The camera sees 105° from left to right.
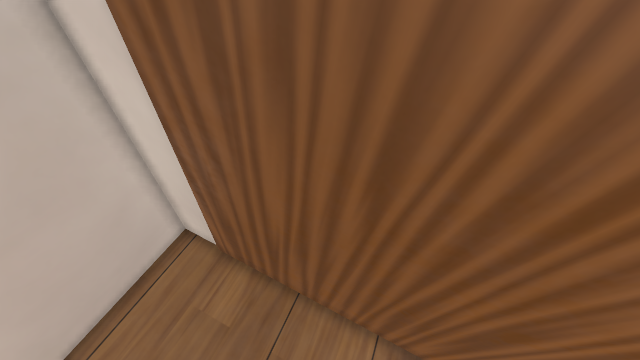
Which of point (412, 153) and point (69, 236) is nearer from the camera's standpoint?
point (412, 153)

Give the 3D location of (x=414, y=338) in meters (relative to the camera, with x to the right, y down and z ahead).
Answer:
(0.250, 0.419, 0.652)

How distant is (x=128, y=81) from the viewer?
0.403m

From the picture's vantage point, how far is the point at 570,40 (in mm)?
153

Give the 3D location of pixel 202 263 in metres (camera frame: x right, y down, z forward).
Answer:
(-0.396, 0.281, 0.833)

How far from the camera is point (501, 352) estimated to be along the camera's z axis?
1.620ft

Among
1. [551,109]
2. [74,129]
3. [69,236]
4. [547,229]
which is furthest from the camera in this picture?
[69,236]

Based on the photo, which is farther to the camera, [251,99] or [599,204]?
[251,99]

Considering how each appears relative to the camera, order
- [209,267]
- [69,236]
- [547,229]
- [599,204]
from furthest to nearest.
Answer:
1. [209,267]
2. [69,236]
3. [547,229]
4. [599,204]

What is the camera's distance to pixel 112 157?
1.758ft

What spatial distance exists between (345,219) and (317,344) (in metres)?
0.548

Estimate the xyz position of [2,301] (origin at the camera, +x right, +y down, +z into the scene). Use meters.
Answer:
(-0.587, 0.225, 0.457)

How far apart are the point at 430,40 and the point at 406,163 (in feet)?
0.403

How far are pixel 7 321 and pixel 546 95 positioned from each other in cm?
89.0

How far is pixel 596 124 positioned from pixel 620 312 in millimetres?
273

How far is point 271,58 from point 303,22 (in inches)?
2.08

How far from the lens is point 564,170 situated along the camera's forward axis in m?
0.207

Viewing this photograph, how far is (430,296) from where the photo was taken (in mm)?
457

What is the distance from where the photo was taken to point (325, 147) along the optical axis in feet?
1.002

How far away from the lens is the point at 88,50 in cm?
39.0

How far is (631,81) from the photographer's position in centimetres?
15.5

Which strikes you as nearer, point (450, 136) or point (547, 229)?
point (450, 136)

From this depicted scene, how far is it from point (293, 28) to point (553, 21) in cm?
18.4
